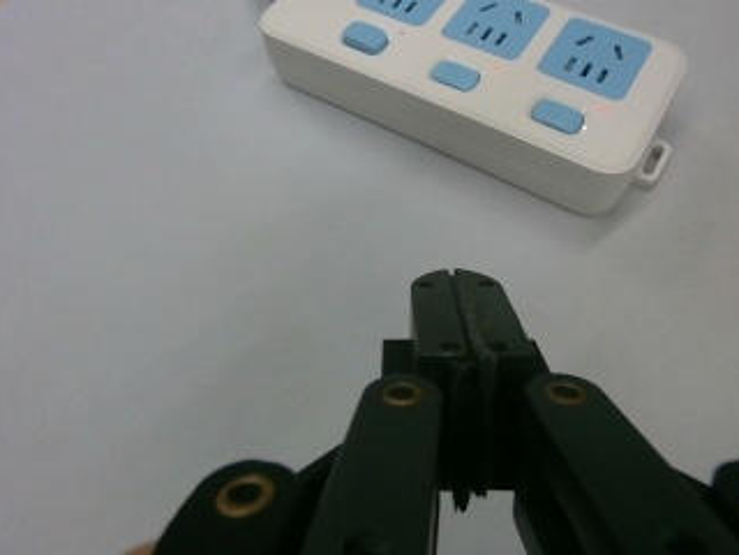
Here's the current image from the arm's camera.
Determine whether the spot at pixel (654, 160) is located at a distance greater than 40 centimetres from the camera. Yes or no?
no
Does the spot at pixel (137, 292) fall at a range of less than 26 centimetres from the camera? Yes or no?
yes
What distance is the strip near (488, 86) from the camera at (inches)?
7.3 inches or so.
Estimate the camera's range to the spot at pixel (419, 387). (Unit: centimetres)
7.4 centimetres.
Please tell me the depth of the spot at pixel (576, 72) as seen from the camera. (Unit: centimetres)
Maybe 18.2 centimetres.
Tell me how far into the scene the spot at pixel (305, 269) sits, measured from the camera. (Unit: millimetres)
It's 196 millimetres away.
